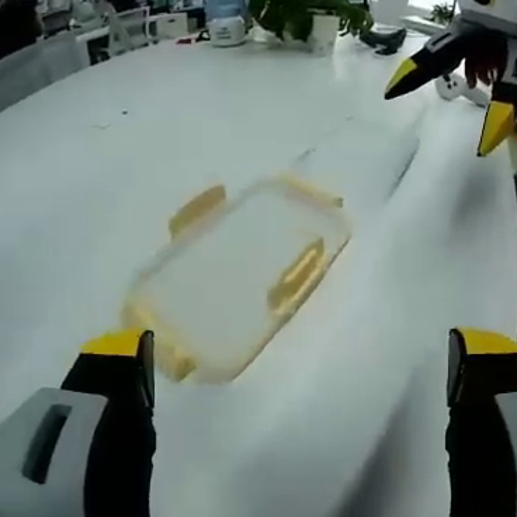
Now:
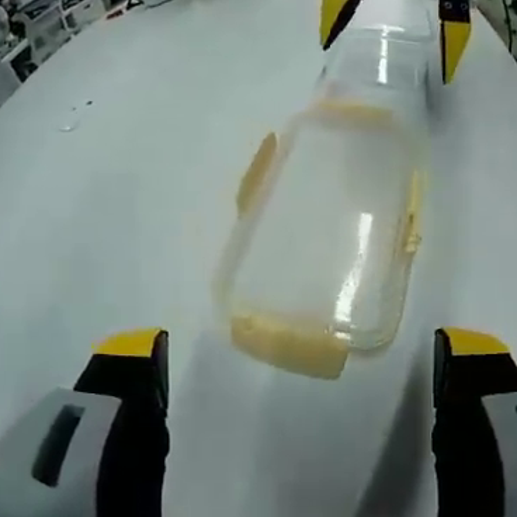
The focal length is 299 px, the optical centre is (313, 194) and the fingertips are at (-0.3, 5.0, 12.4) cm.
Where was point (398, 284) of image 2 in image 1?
[259, 335]
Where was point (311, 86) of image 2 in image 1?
[290, 160]
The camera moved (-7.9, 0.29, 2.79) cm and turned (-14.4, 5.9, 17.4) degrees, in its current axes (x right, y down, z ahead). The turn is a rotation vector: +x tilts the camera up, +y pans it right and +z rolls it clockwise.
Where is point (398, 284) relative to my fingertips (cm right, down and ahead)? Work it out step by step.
Same point in image 1: (259, 335)
Lens distortion: large, but it mostly cancels out here
Corrected for the turn = (259, 335) rotated by (14.4, -5.9, -17.4) degrees = (264, 267)
Shift in x = 264 - 398 = -134 px
Pixels from centre = 264 - 313 = -49 px
Depth = (focal length * move right - pixels from centre * move ahead) / shift = (299 * (-7.9) - (-49) * 2.79) / (-134) = (-2362.1 - (-136.71)) / (-134) = -2225.39 / (-134) = 16.6 cm
Right of the camera ~ 5.0 cm
Down from the camera ~ 5.3 cm
From the fingertips = (right, down, depth) - fingertips = (5.0, 5.3, 16.6) - (-0.3, 5.0, 12.4) = (5.3, 0.3, 4.2) cm
Would closing now pinch that exact spot? no
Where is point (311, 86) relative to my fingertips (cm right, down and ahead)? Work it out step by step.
Same point in image 1: (290, 160)
Lens distortion: small
Corrected for the turn = (290, 160) rotated by (14.4, -5.9, -17.4) degrees = (235, 94)
Shift in x = 235 - 311 = -76 px
Pixels from centre = 235 - 313 = -78 px
Depth = (focal length * move right - pixels from centre * move ahead) / shift = (299 * (-7.9) - (-78) * 2.79) / (-76) = (-2362.1 - (-217.62)) / (-76) = -2144.48 / (-76) = 28.2 cm
Right of the camera ~ -0.2 cm
Down from the camera ~ -10.7 cm
From the fingertips = (right, down, depth) - fingertips = (-0.2, -10.7, 28.2) - (-0.3, 5.0, 12.4) = (0.1, -15.7, 15.8) cm
Would closing now pinch that exact spot? no
